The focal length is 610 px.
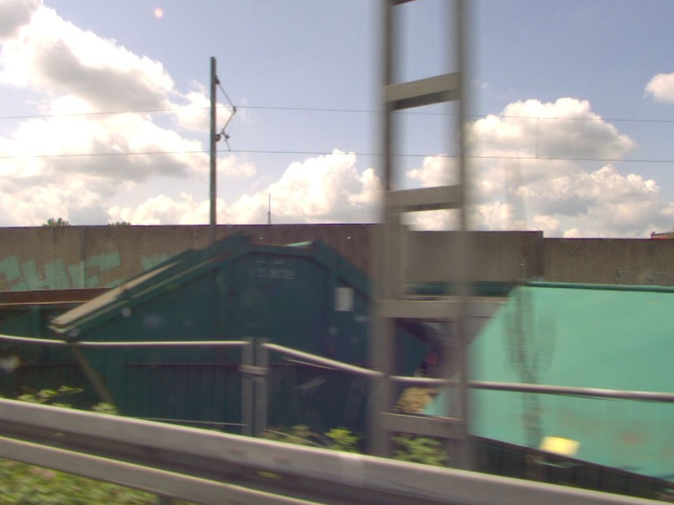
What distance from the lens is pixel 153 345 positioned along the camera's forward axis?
15.6 feet

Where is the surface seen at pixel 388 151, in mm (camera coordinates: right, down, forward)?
(193, -366, 2305)

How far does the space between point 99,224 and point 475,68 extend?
24034 mm

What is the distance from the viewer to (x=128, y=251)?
2393 cm

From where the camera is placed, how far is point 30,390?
6.48 m

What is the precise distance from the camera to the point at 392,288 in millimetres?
2291

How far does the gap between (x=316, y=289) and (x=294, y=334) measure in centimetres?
45

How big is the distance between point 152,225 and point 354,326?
19836 millimetres

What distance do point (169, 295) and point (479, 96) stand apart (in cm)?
337

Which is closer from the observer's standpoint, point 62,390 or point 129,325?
point 129,325

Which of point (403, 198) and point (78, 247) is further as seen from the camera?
point (78, 247)

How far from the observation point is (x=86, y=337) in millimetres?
4533

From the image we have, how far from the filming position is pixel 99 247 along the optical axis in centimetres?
2404

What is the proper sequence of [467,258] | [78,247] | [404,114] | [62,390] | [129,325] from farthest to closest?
[78,247] → [62,390] → [129,325] → [404,114] → [467,258]

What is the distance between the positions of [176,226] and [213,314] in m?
19.6

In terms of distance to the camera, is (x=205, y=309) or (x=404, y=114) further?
(x=205, y=309)

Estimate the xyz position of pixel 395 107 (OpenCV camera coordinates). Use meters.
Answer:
(0.22, -0.53, 2.35)

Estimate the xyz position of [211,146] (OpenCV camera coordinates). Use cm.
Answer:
(-333, -271, 1609)

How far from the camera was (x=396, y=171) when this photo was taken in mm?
2353

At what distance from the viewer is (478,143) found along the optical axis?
85.8 inches

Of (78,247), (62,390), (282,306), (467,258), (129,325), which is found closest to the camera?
(467,258)

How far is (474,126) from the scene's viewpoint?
2.19m

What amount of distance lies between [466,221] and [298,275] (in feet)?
11.1
